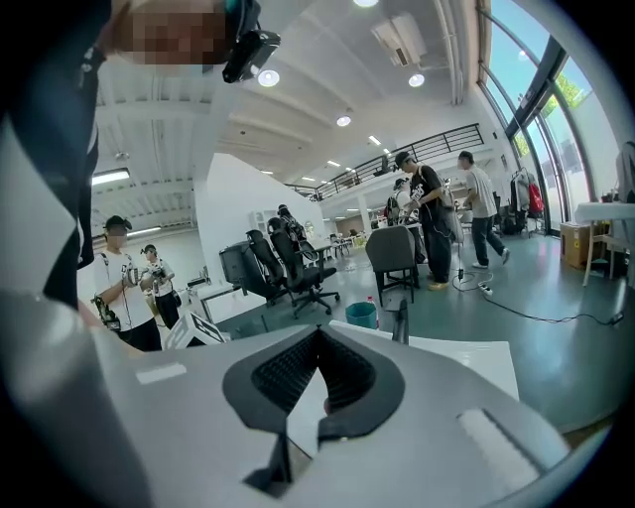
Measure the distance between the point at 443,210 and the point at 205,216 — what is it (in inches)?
133.47

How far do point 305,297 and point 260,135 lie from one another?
6.267m

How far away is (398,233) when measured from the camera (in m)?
1.135

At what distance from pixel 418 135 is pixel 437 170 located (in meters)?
1.524

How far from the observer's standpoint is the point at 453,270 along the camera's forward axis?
1.680 meters

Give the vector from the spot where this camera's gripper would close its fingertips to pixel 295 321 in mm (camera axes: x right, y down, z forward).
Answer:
(-258, 707, 1373)

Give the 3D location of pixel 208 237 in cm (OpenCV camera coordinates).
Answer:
(-190.4, -21.8, 220.3)

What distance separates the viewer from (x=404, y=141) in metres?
4.289

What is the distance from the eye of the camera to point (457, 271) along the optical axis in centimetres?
160.0

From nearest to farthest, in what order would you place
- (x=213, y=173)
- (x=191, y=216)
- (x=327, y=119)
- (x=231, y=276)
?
1. (x=231, y=276)
2. (x=213, y=173)
3. (x=191, y=216)
4. (x=327, y=119)

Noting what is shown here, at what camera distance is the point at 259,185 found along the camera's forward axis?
12.100ft

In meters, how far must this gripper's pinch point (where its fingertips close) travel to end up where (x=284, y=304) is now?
2.111

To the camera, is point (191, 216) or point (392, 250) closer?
point (392, 250)

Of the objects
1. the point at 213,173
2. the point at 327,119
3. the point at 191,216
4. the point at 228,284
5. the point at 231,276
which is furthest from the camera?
the point at 327,119

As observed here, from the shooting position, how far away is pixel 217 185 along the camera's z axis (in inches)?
107.19

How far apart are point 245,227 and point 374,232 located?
2.935m

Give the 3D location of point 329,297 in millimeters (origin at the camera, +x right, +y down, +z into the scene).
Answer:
(133, 641, 1983)

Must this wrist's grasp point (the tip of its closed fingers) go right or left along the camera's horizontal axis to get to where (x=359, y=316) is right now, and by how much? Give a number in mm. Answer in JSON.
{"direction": "right", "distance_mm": 310}

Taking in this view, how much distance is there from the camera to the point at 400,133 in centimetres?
427.3

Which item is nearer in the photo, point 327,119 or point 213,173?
point 213,173

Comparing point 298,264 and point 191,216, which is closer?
point 298,264

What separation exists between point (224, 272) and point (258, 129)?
542.3 centimetres

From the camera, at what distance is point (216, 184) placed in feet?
8.858

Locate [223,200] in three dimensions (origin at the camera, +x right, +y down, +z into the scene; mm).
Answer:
(-2087, -1071, 2815)

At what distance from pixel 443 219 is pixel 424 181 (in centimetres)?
44.9

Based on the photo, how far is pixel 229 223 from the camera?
285.0 centimetres

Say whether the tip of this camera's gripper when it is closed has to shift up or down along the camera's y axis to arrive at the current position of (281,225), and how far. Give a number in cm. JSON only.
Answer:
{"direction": "up", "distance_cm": 30.2}
